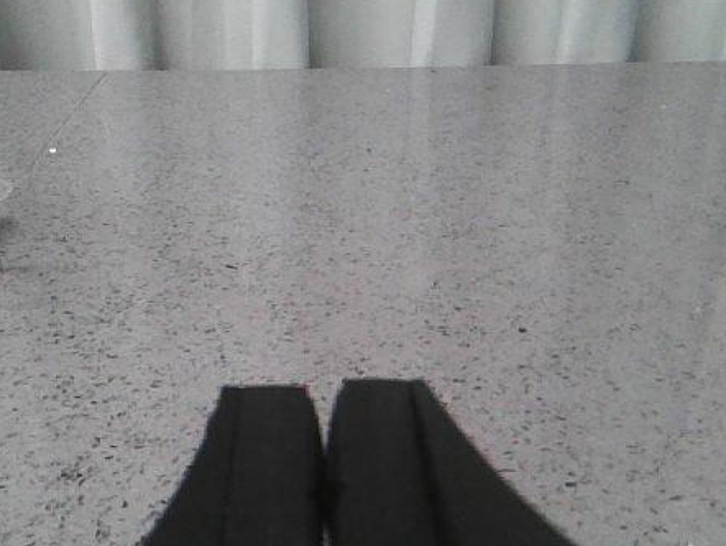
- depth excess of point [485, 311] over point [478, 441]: 70 millimeters
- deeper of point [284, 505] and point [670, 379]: point [670, 379]
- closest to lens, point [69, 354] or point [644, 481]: point [644, 481]
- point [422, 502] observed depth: 88 millimeters
